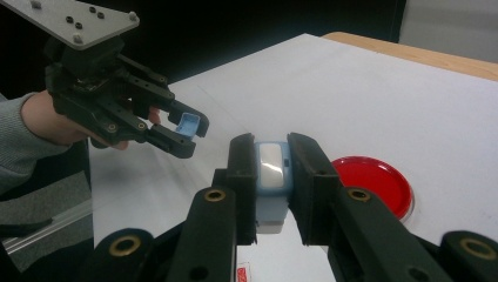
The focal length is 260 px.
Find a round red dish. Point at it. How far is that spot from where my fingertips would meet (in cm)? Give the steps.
Where the fingertips would meet: at (268, 155), depth ~ 11.2 cm
Round red dish: at (365, 173), depth ~ 23.3 cm
Ahead = object depth - fingertip depth = 23.3 - 11.2 = 12.1 cm
Right of the fingertips ~ 9.9 cm
Down from the fingertips ~ 2.3 cm
Straight-line distance = sqrt(ahead**2 + right**2 + down**2) = sqrt(12.1**2 + 9.9**2 + 2.3**2) = 15.8 cm
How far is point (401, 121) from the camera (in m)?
0.300
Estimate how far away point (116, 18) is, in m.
0.195
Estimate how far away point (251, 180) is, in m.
0.075
